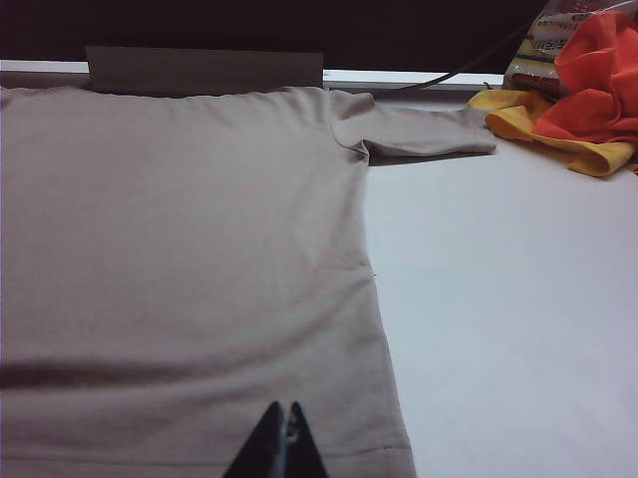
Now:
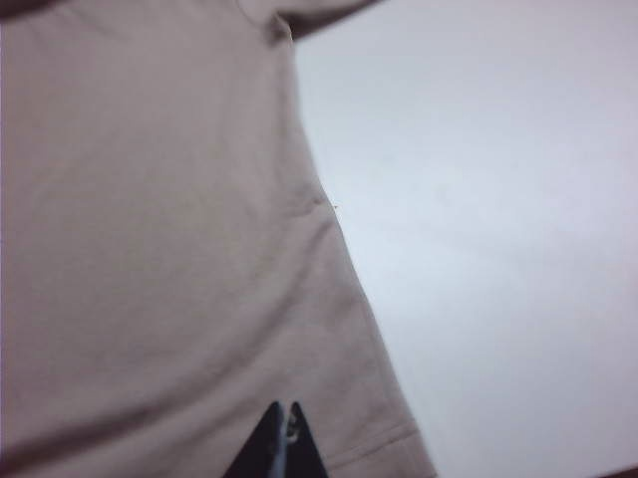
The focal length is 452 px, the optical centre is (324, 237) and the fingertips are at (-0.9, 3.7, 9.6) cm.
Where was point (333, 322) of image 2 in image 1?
[352, 349]
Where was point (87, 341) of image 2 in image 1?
[132, 309]
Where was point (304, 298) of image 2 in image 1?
[332, 326]
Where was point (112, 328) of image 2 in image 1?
[157, 306]
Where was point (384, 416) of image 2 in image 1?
[383, 427]
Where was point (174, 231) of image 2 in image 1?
[234, 255]
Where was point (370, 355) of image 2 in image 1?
[380, 379]
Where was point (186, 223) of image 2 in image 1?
[246, 252]
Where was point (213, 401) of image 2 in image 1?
[230, 379]
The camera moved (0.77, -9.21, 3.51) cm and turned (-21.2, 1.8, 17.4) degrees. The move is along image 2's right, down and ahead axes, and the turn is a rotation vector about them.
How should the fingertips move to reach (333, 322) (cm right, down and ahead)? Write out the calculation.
Match in image 1: (352, 349)
Lens distortion: small
Without the rotation = (352, 349) rotated by (21.2, -1.8, -17.4) degrees = (344, 171)
Shift in y = 171 − 322 = -151 px
Pixels from centre = 171 − 237 = -66 px
Depth = (focal length × move down − pixels from centre × move ahead) / shift = (452 × (-9.21) − (-66) × 3.51) / (-151) = (-4162.92 − (-231.66)) / (-151) = -3931.26 / (-151) = 26.0 cm
Right of the camera = (x − centre x) × depth / focal length = (333 − 324) × 26.0 / 452 = 0.5 cm
Down from the camera = (y − centre y) × depth / focal length = (322 − 237) × 26.0 / 452 = 4.9 cm
From the fingertips = (right, down, depth) − fingertips = (0.5, 4.9, 26.0) − (-0.9, 3.7, 9.6) = (1.4, 1.2, 16.4) cm
Between the fingers? no
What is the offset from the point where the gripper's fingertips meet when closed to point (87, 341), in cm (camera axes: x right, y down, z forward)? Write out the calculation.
Match in image 1: (132, 309)
Lens distortion: small
Without the rotation = (132, 309) rotated by (21.2, -1.8, -17.4) degrees = (123, 199)
Shift in y = 199 − 341 = -142 px
Pixels from centre = 199 − 237 = -38 px
Depth = (focal length × move down − pixels from centre × move ahead) / shift = (452 × (-9.21) − (-38) × 3.51) / (-142) = (-4162.92 − (-133.38)) / (-142) = -4029.54 / (-142) = 28.4 cm
Right of the camera = (x − centre x) × depth / focal length = (87 − 324) × 28.4 / 452 = -14.9 cm
Down from the camera = (y − centre y) × depth / focal length = (341 − 237) × 28.4 / 452 = 6.5 cm
From the fingertips = (right, down, depth) − fingertips = (-14.9, 6.5, 28.4) − (-0.9, 3.7, 9.6) = (-14.0, 2.8, 18.8) cm
Between the fingers? no
